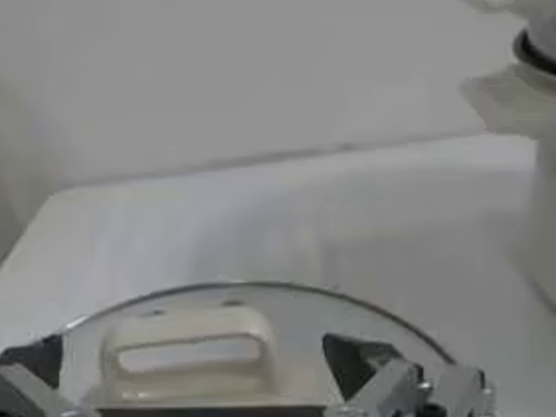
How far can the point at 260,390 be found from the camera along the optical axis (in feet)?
1.063

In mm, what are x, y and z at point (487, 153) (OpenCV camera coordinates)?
(192, -53, 653)

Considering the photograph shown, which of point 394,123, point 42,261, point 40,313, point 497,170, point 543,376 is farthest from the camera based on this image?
point 394,123

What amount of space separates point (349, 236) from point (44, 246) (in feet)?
0.879

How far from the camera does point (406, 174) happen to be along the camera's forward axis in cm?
63.0

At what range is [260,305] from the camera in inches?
17.48

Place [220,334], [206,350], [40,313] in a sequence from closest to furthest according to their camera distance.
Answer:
[220,334] < [206,350] < [40,313]

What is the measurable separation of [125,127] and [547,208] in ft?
1.424

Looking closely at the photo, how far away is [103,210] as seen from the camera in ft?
2.054

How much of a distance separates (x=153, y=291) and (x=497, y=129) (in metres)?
0.260

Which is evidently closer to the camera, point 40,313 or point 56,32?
point 40,313

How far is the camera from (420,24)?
0.657 metres

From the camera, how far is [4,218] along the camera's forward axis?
28.12 inches

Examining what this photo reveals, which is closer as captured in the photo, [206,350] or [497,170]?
[206,350]

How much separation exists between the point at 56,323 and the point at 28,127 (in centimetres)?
30.5

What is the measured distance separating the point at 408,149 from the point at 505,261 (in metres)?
0.233

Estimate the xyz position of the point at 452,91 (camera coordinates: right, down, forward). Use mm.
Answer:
(169, -117, 685)

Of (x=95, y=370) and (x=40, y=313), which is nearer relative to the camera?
(x=95, y=370)

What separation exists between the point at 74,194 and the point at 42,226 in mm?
78

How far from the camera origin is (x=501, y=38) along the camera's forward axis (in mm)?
667

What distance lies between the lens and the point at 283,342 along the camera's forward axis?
16.04 inches

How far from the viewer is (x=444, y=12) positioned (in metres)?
0.653

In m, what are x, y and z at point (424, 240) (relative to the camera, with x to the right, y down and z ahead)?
(0.106, 0.023, 0.514)
